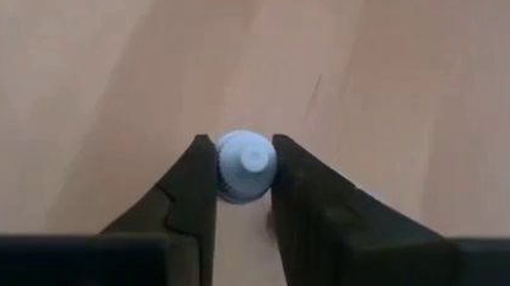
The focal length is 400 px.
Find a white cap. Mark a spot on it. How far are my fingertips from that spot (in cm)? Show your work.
Where the fingertips would meet: at (242, 163), depth ≈ 10.9 cm
White cap: at (246, 151), depth ≈ 9.3 cm
Forward = object depth − fingertip depth = 9.3 − 10.9 = -1.6 cm
Right of the fingertips ≈ -0.1 cm
Down from the fingertips ≈ -0.5 cm
Total distance = √(forward² + right² + down²) = √((-1.6)² + (-0.1)² + (-0.5)²) = 1.7 cm
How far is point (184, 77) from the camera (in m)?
0.166
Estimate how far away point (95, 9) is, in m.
0.169
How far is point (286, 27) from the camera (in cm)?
18.0
